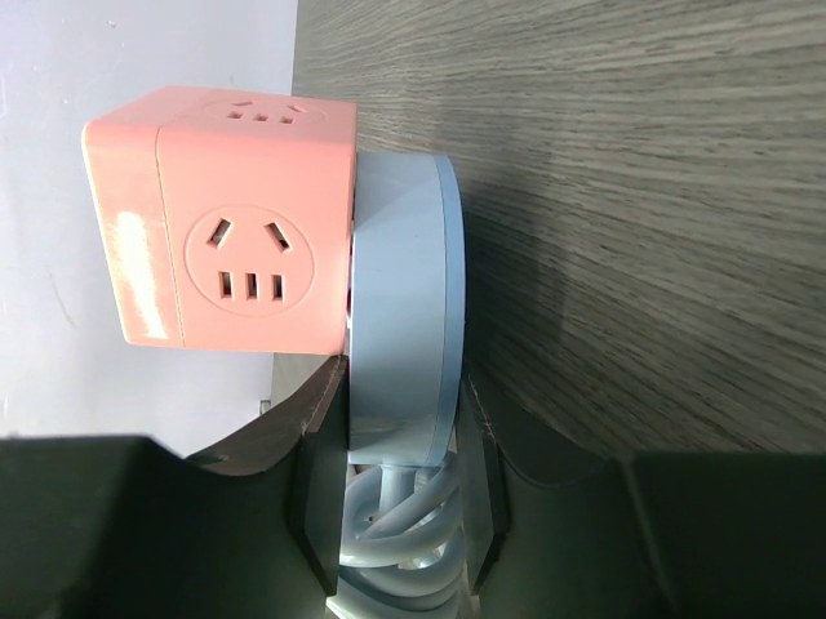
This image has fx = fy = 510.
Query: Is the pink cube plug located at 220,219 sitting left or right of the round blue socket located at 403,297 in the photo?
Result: left
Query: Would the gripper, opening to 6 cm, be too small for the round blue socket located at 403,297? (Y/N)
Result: N
